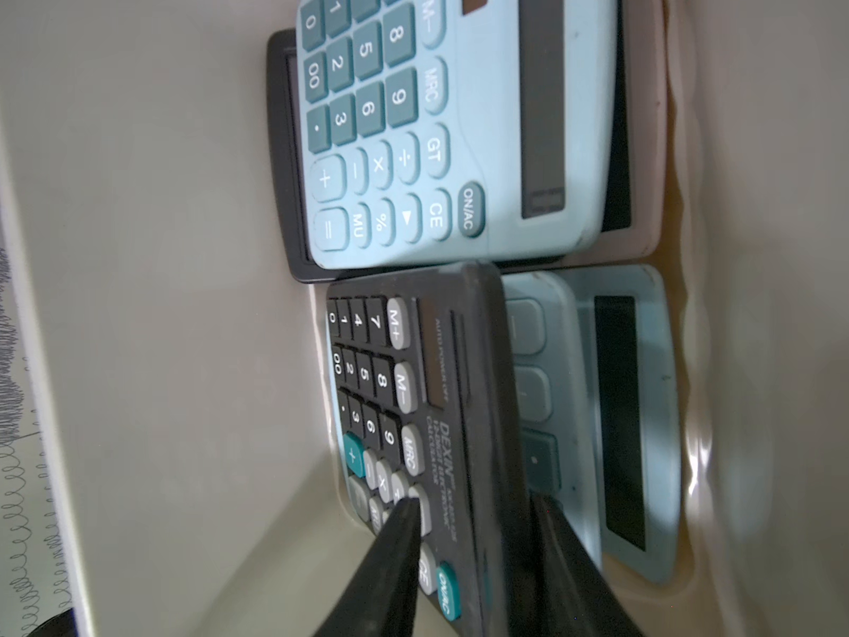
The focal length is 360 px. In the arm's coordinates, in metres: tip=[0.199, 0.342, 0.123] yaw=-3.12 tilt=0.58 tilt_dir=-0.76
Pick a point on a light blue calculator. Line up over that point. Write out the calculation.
Light blue calculator: at (455, 98)
Where the gripper would land: (472, 514)
Gap right in the image ≈ -0.022 m
Gap up in the image ≈ 0.119 m
Image right, in the arm's axes = (cos(yaw), sin(yaw)) = (cos(-3.12), sin(-3.12)) = (-1.000, -0.022)
Image up, in the arm's axes = (-sin(yaw), cos(yaw)) = (0.022, -1.000)
Move = gap right × image right + gap up × image up = -0.022 × (-1.000, -0.022) + 0.119 × (0.022, -1.000) = (0.025, -0.119) m
Goal = tip + move = (0.199, 0.342) + (0.025, -0.119) = (0.224, 0.223) m
Length of the move = √(0.025² + (-0.119)²) = 0.122 m
Lined up before moving (within 0.02 m)? 0.122 ≥ 0.02, so no
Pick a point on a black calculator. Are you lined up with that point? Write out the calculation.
Black calculator: at (419, 341)
Where the gripper would land: (472, 514)
Gap right in the image ≈ -0.018 m
Gap up in the image ≈ 0.041 m
Image right, in the arm's axes = (cos(yaw), sin(yaw)) = (cos(-3.12), sin(-3.12)) = (-1.000, -0.022)
Image up, in the arm's axes = (-sin(yaw), cos(yaw)) = (0.022, -1.000)
Move = gap right × image right + gap up × image up = -0.018 × (-1.000, -0.022) + 0.041 × (0.022, -1.000) = (0.019, -0.041) m
Goal = tip + move = (0.199, 0.342) + (0.019, -0.041) = (0.218, 0.301) m
Length of the move = √(0.019² + (-0.041)²) = 0.045 m
Lined up (within 0.02 m)? 0.045 ≥ 0.02, so no
